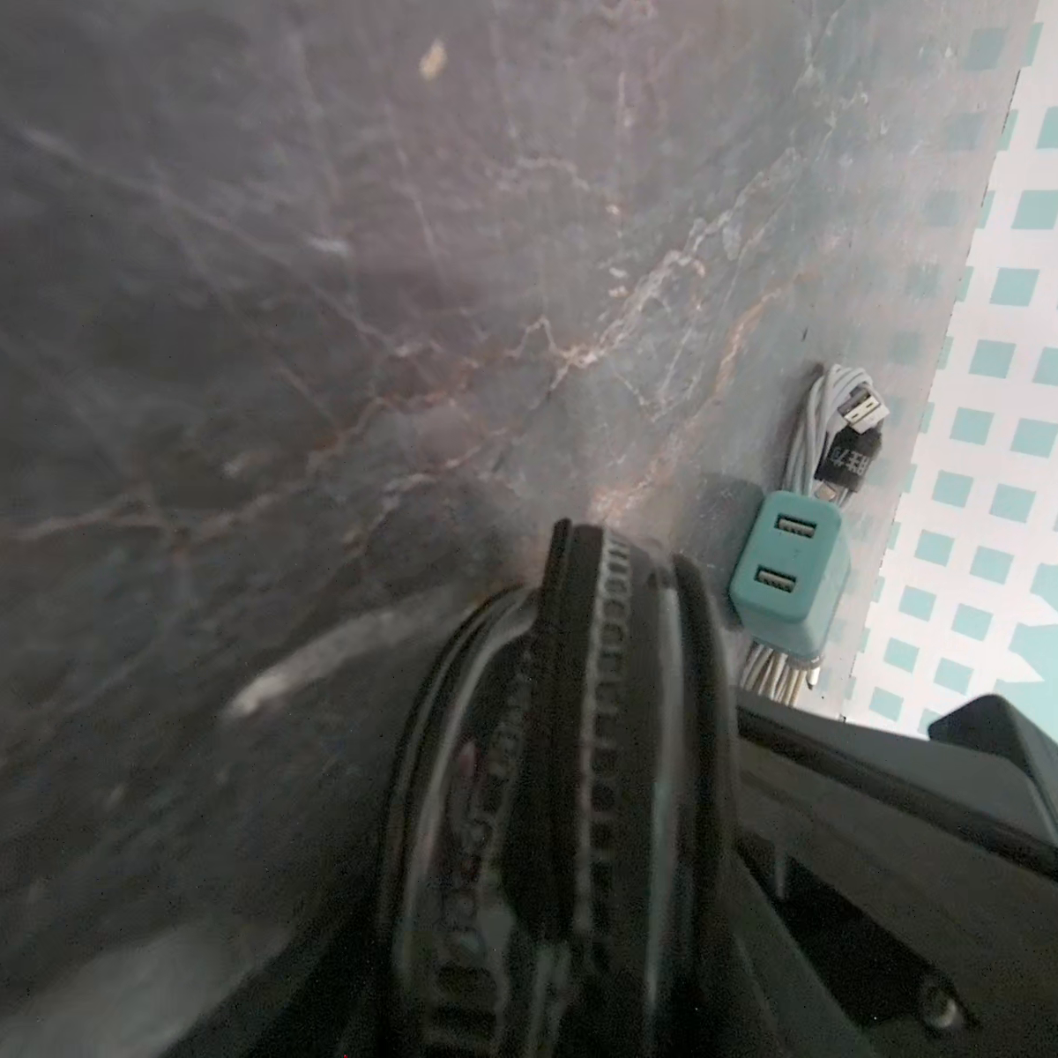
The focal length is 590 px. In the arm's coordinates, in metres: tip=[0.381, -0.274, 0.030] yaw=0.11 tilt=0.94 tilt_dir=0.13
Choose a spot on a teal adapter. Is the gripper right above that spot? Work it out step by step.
Teal adapter: pixel (794, 563)
Where the gripper would land: (475, 793)
Gap right in the picture ≈ 0.124 m
Gap up in the picture ≈ -0.009 m, after correcting for the viewing angle (in raw pixels, the point is above the landing spot)
Picture right, in the arm's axes = (cos(yaw), sin(yaw)) = (cos(0.11), sin(0.11)) = (0.994, 0.110)
Picture up, in the arm's axes = (-sin(yaw), cos(yaw)) = (-0.110, 0.994)
Move = gap right × picture right + gap up × picture up = 0.124 × (0.994, 0.110) + (-0.009) × (-0.110, 0.994) = (0.124, 0.005) m
Target = tip + move = (0.381, -0.274) + (0.124, 0.005) = (0.505, -0.269) m
Distance to move = √(0.124² + 0.005²) = 0.124 m
Lined up (within 0.02 m)? 0.124 ≥ 0.02, so no
